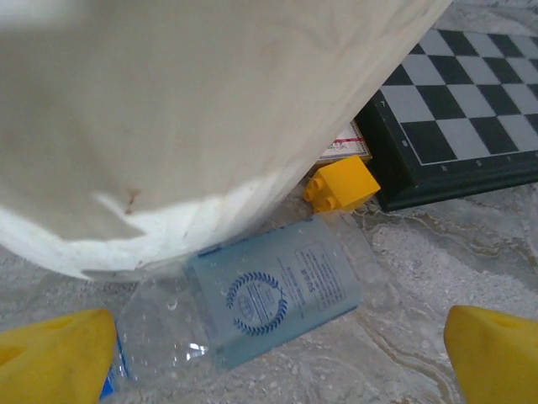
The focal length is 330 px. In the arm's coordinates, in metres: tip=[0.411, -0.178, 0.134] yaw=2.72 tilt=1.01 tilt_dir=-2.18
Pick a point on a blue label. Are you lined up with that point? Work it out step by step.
Blue label: pixel (277, 294)
Going straight down, the gripper lands at: (239, 350)
Offset right in the image: about 0.016 m
Offset up in the image: about 0.025 m
Image right, in the arm's axes = (cos(yaw), sin(yaw)) = (cos(2.72), sin(2.72)) = (-0.912, 0.409)
Image up, in the arm's axes = (-sin(yaw), cos(yaw)) = (-0.409, -0.912)
Move = offset right * image right + offset up * image up = 0.016 * (-0.912, 0.409) + 0.025 * (-0.409, -0.912) = (-0.025, -0.016) m
Target = tip + move = (0.411, -0.178) + (-0.025, -0.016) = (0.386, -0.194) m
Distance to move = sqrt((-0.025)^2 + (-0.016)^2) = 0.030 m
Lined up (within 0.02 m)? 0.030 >= 0.02, so no
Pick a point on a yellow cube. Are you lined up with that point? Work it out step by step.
Yellow cube: pixel (340, 183)
Going straight down, the gripper lands at: (239, 350)
Offset right in the image: about 0.068 m
Offset up in the image: about 0.112 m
Image right, in the arm's axes = (cos(yaw), sin(yaw)) = (cos(2.72), sin(2.72)) = (-0.912, 0.409)
Image up, in the arm's axes = (-sin(yaw), cos(yaw)) = (-0.409, -0.912)
Move = offset right * image right + offset up * image up = 0.068 * (-0.912, 0.409) + 0.112 * (-0.409, -0.912) = (-0.108, -0.074) m
Target = tip + move = (0.411, -0.178) + (-0.108, -0.074) = (0.303, -0.252) m
Distance to move = sqrt((-0.108)^2 + (-0.074)^2) = 0.131 m
Lined up (within 0.02 m)? 0.131 >= 0.02, so no
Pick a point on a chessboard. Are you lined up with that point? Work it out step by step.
Chessboard: pixel (470, 127)
Going straight down, the gripper lands at: (239, 350)
Offset right in the image: about 0.196 m
Offset up in the image: about 0.188 m
Image right, in the arm's axes = (cos(yaw), sin(yaw)) = (cos(2.72), sin(2.72)) = (-0.912, 0.409)
Image up, in the arm's axes = (-sin(yaw), cos(yaw)) = (-0.409, -0.912)
Move = offset right * image right + offset up * image up = 0.196 * (-0.912, 0.409) + 0.188 * (-0.409, -0.912) = (-0.256, -0.091) m
Target = tip + move = (0.411, -0.178) + (-0.256, -0.091) = (0.155, -0.269) m
Distance to move = sqrt((-0.256)^2 + (-0.091)^2) = 0.272 m
Lined up (within 0.02 m)? 0.272 >= 0.02, so no
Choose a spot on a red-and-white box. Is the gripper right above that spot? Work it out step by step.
Red-and-white box: pixel (340, 150)
Going straight down, the gripper lands at: (239, 350)
Offset right in the image: about 0.078 m
Offset up in the image: about 0.152 m
Image right, in the arm's axes = (cos(yaw), sin(yaw)) = (cos(2.72), sin(2.72)) = (-0.912, 0.409)
Image up, in the arm's axes = (-sin(yaw), cos(yaw)) = (-0.409, -0.912)
Move = offset right * image right + offset up * image up = 0.078 * (-0.912, 0.409) + 0.152 * (-0.409, -0.912) = (-0.133, -0.107) m
Target = tip + move = (0.411, -0.178) + (-0.133, -0.107) = (0.278, -0.285) m
Distance to move = sqrt((-0.133)^2 + (-0.107)^2) = 0.171 m
Lined up (within 0.02 m)? 0.171 >= 0.02, so no
